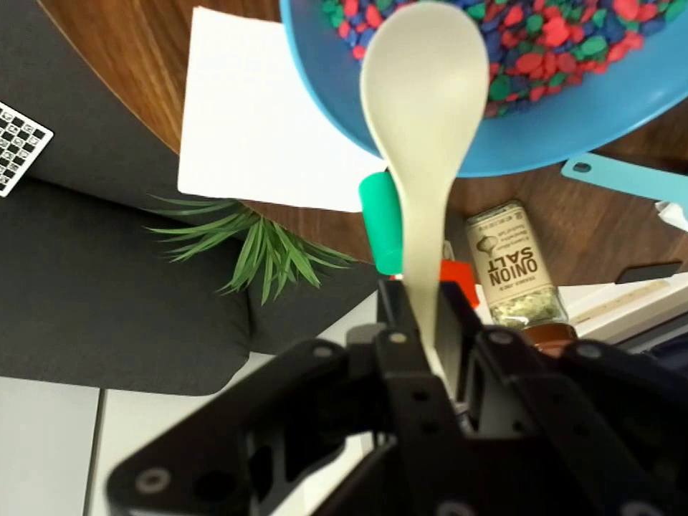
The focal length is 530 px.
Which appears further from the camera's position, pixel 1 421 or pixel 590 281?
pixel 1 421

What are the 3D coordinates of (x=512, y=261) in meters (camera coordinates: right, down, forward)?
(0.109, 0.003, 0.346)

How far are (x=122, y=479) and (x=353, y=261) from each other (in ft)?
4.054

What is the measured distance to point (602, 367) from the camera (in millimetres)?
116

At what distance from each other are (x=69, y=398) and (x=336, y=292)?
2.319 feet

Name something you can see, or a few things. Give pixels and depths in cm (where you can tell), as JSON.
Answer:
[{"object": "spoon", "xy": [425, 183]}, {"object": "blue bowl", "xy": [565, 132], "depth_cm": 24.0}]

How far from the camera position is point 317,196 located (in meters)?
0.341

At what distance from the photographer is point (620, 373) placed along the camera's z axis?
0.375ft

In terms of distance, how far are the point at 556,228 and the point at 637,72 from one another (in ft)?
0.623

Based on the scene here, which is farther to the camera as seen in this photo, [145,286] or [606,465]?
[145,286]

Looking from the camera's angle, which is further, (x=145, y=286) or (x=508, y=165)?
(x=145, y=286)

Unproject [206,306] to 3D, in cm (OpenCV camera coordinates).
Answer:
(-33.6, 11.8, 127.2)

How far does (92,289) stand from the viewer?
111.7cm

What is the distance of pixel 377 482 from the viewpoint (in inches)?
3.34

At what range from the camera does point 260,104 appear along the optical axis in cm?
27.6

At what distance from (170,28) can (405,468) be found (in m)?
0.226

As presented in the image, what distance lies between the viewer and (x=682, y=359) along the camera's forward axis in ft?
3.251

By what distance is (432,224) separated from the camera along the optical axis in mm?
154
